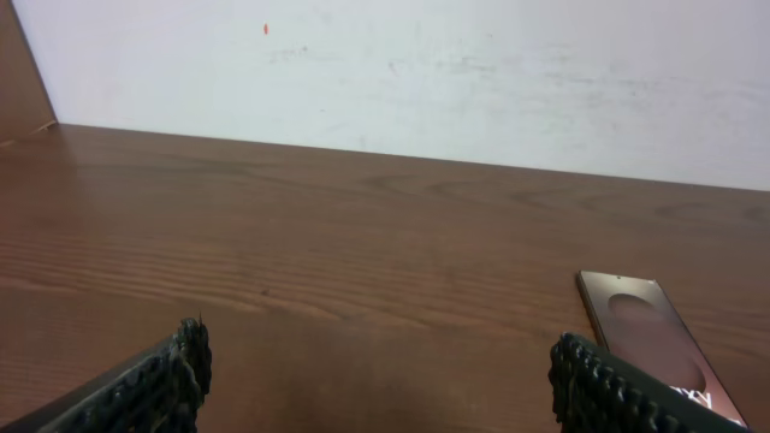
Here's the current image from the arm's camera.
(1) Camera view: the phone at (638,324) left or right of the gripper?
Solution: right
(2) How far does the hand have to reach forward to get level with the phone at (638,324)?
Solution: 18.6 centimetres
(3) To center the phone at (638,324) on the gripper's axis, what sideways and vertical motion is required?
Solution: right: 21.3 centimetres, down: 15.5 centimetres
